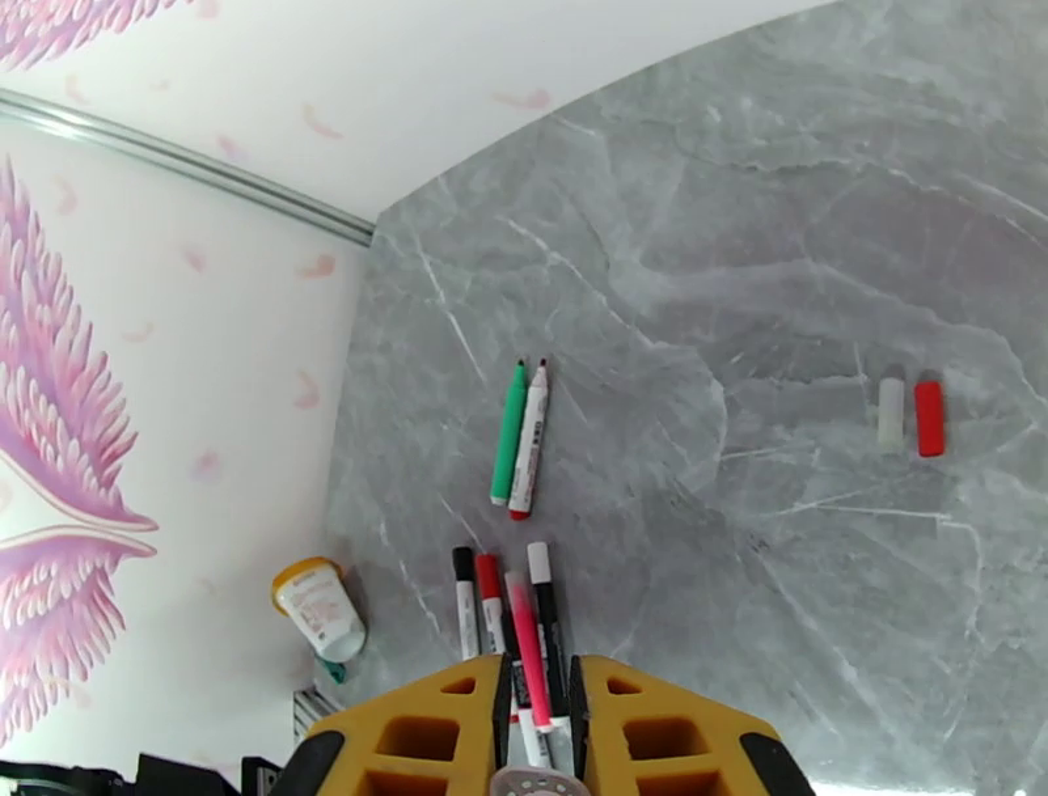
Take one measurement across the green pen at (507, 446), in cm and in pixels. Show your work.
Actual size: about 12.3 cm
Endpoints: (497, 505), (523, 360)
Size in pixels = sqrt((523 - 497)^2 + (505 - 360)^2) = 147 px
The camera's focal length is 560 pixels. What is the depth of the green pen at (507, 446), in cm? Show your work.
Depth = focal length * actual size / size in pixels = 560 * 12.3 / 147 = 46.9 cm
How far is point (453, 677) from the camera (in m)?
0.078
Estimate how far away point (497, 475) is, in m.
0.457
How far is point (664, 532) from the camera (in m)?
0.352
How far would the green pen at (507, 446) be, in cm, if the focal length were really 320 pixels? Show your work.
Depth = focal length * actual size / size in pixels = 320 * 12.3 / 147 = 26.8 cm
